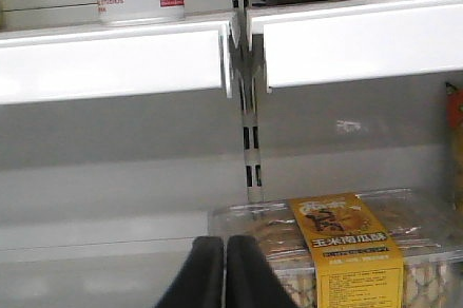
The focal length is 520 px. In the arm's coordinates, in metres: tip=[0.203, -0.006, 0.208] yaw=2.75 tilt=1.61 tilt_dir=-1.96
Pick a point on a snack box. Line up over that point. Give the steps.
Snack box: pixel (353, 267)
Where the gripper would land: below the image
Error right in the image ≈ 0.089 m
Error up in the image ≈ 0.266 m
Image right, in the arm's axes = (cos(yaw), sin(yaw)) = (cos(2.75), sin(2.75)) = (-0.924, 0.382)
Image up, in the arm's axes = (-sin(yaw), cos(yaw)) = (-0.382, -0.924)
Move = error right * image right + error up * image up = 0.089 * (-0.924, 0.382) + 0.266 * (-0.382, -0.924) = (-0.184, -0.212) m
New position = tip + move = (0.203, -0.006) + (-0.184, -0.212) = (0.019, -0.218) m
Distance to move = sqrt((-0.184)^2 + (-0.212)^2) = 0.281 m
Lined up before moving (within 0.02 m)? 0.281 >= 0.02, so no
